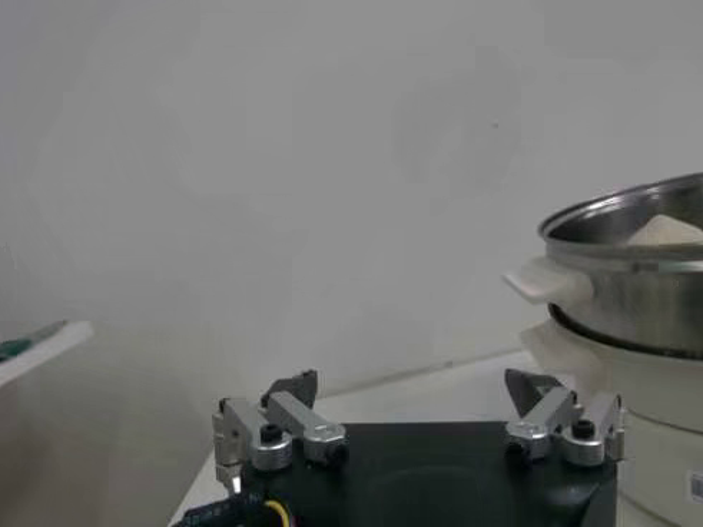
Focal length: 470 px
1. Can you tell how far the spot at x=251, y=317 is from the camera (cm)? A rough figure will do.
73 cm
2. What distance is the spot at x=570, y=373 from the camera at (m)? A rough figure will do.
0.35 m
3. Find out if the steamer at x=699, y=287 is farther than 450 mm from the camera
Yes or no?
no
